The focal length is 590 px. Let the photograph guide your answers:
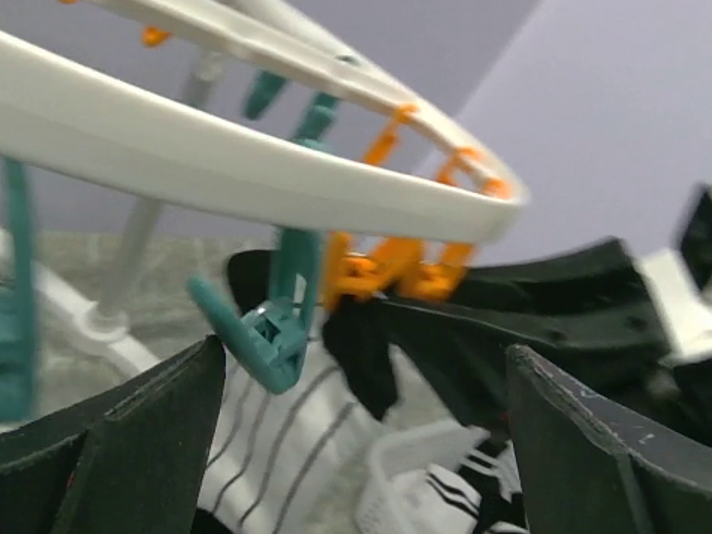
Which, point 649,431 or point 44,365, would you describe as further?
point 44,365

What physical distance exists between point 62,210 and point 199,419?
0.685 m

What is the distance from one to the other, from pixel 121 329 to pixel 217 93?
0.299m

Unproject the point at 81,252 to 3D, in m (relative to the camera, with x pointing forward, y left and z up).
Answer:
(0.740, 0.339, 0.018)

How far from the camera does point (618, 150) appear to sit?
80.1 cm

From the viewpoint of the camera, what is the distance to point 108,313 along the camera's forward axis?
0.629 meters

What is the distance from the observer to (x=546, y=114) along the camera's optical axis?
0.879m

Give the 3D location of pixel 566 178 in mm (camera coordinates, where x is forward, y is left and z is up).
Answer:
(855, -312, 131)

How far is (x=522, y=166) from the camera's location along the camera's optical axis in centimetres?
90.6

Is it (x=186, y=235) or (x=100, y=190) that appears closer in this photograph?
(x=100, y=190)

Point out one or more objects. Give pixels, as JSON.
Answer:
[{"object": "teal clip", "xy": [277, 328]}, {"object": "striped sock", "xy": [269, 439]}]

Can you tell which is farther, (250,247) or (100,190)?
(250,247)

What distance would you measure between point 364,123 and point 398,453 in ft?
1.610

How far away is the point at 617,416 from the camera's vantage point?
9.4 cm

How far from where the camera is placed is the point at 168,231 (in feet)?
2.777

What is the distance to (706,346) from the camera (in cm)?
24.1

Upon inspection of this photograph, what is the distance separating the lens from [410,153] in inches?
39.89

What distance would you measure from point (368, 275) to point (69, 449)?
0.598 feet
